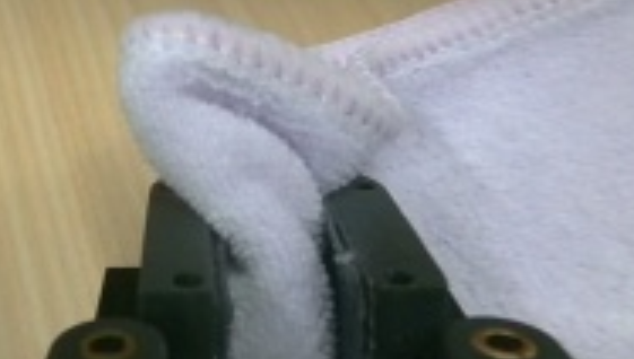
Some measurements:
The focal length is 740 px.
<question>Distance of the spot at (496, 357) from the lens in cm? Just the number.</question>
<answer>7.1</answer>
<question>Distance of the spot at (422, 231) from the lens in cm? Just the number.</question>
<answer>11.1</answer>
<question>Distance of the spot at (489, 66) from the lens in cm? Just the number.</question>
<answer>13.3</answer>
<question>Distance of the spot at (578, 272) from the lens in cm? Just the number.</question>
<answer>10.6</answer>
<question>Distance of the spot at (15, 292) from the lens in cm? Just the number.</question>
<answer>12.4</answer>
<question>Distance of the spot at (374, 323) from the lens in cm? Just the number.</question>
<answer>7.8</answer>
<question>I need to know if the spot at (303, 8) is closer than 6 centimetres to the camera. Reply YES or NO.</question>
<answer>NO.</answer>
